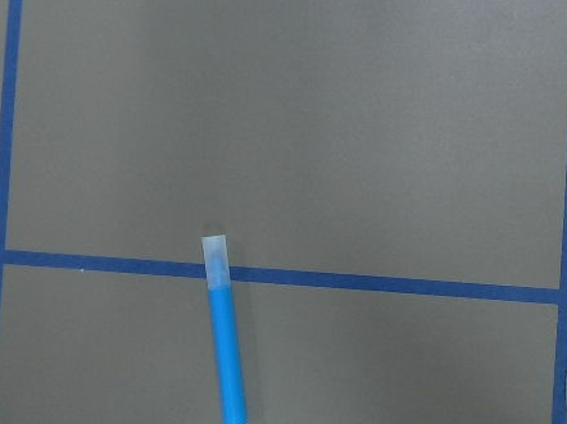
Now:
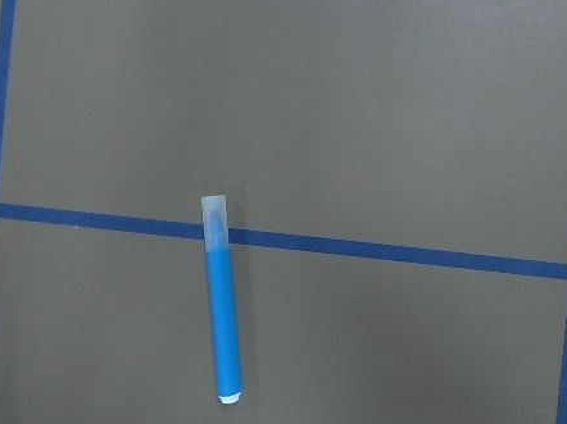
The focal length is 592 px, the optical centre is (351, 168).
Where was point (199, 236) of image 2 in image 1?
[201, 275]
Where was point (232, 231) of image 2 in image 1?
[233, 269]
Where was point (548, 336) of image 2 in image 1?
[539, 359]
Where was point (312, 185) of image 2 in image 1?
[306, 221]
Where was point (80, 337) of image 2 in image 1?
[89, 376]
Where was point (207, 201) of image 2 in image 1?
[207, 241]
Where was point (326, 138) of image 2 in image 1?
[318, 176]
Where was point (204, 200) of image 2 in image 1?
[205, 240]
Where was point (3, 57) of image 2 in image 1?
[7, 110]
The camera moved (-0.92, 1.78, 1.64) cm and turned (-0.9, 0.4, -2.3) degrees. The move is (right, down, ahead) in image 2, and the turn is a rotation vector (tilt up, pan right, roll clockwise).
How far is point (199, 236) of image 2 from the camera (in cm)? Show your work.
In image 1: (201, 275)
Lens distortion: small
With the camera's turn undone = (201, 275) rotated by (0.9, -0.4, 2.3) degrees = (193, 259)
Parallax in y = 259 - 236 = 23 px
Pixels from centre = 259 - 168 = 91 px
Depth = (focal length * move down - pixels from centre * move ahead) / parallax = (592 * 1.78 - 91 * 1.64) / 23 = (1053.76 - 149.24) / 23 = 904.52 / 23 = 39.3 cm
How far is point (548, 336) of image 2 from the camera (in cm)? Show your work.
In image 1: (539, 359)
Lens distortion: small
With the camera's turn undone = (539, 359) rotated by (0.9, -0.4, 2.3) degrees = (526, 356)
Parallax in x = 526 - 548 = -22 px
Pixels from centre = 526 - 351 = 175 px
Depth = (focal length * move right - pixels from centre * move ahead) / parallax = (592 * (-0.92) - 175 * 1.64) / (-22) = (-544.64 - 287) / (-22) = -831.64 / (-22) = 37.8 cm
